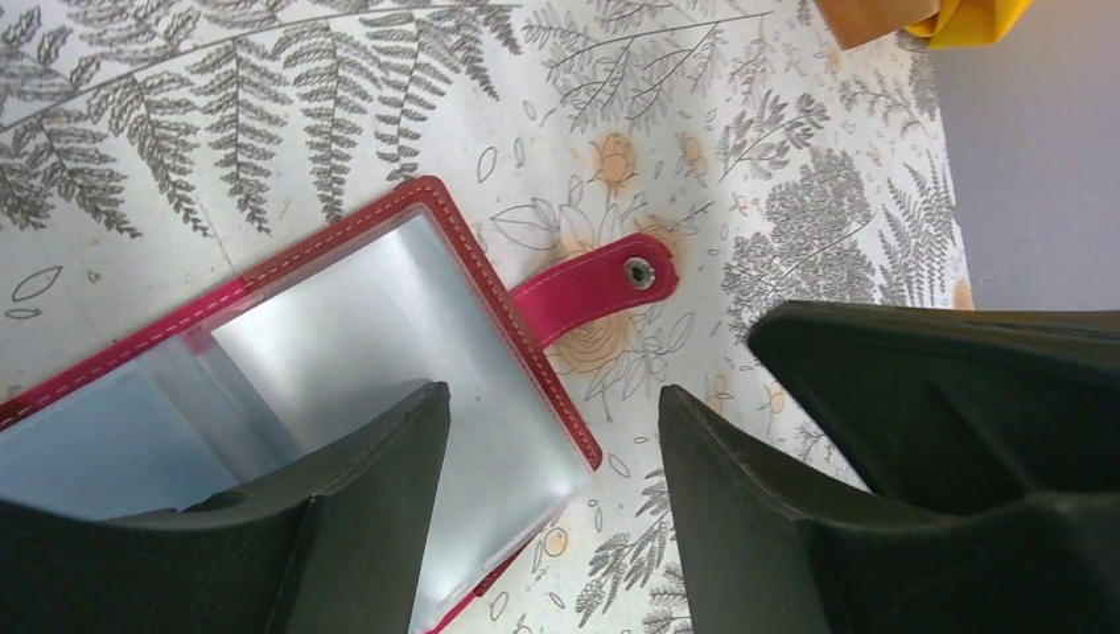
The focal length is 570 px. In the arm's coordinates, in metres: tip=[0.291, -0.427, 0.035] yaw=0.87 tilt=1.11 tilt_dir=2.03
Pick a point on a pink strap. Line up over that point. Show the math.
Pink strap: at (585, 289)
Spot straight below the gripper: (508, 392)
Offset right in the image: about 0.022 m
Offset up in the image: about 0.031 m
Image right, in the arm's axes = (cos(yaw), sin(yaw)) = (cos(0.87), sin(0.87)) = (0.645, 0.764)
Image up, in the arm's axes = (-sin(yaw), cos(yaw)) = (-0.764, 0.645)
Move = offset right * image right + offset up * image up = 0.022 * (0.645, 0.764) + 0.031 * (-0.764, 0.645) = (-0.009, 0.037) m
Target = tip + move = (0.291, -0.427) + (-0.009, 0.037) = (0.282, -0.390) m
Length of the move = sqrt((-0.009)^2 + 0.037^2) = 0.038 m
Lined up already (within 0.02 m)? 0.038 >= 0.02, so no
